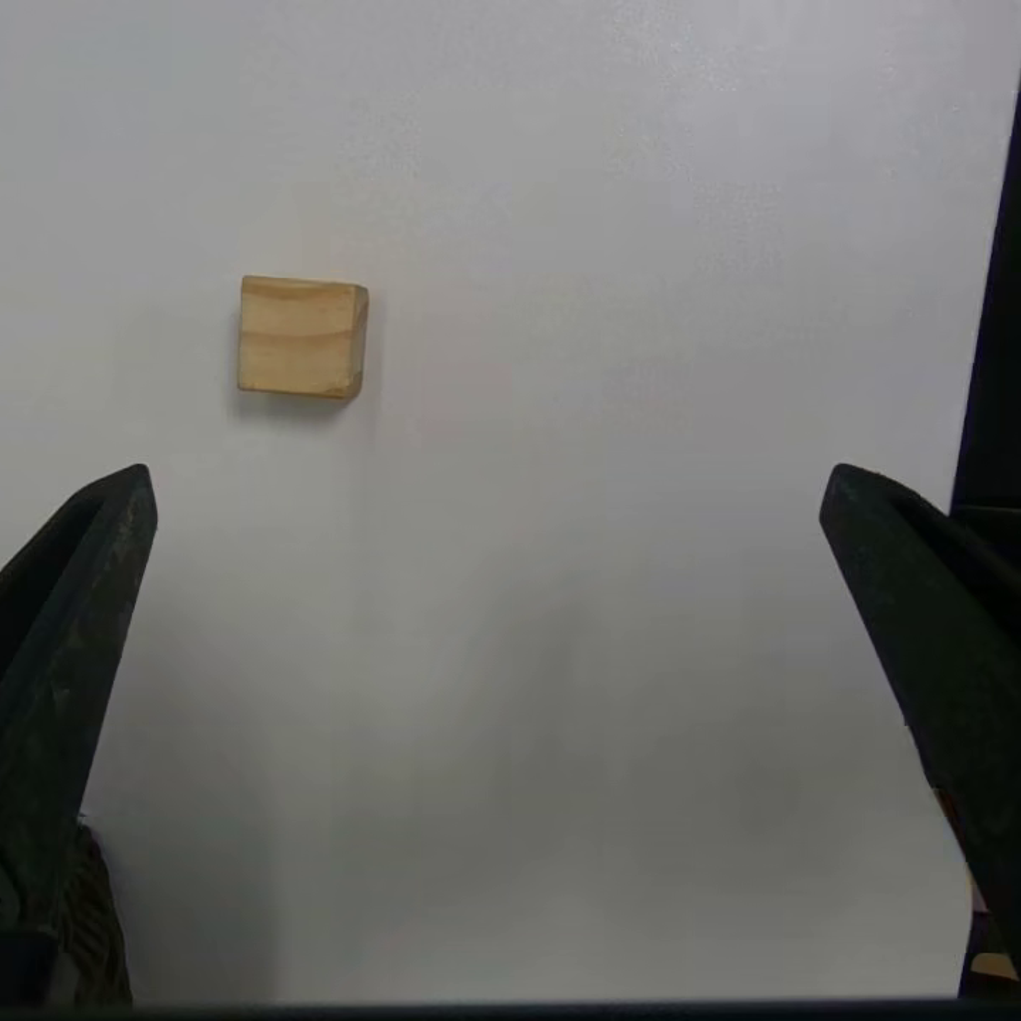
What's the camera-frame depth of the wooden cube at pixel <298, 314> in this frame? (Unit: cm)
The camera is 20.0 cm from the wooden cube at pixel <298, 314>.

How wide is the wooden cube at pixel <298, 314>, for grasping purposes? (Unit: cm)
Somewhere near 2.7 cm.

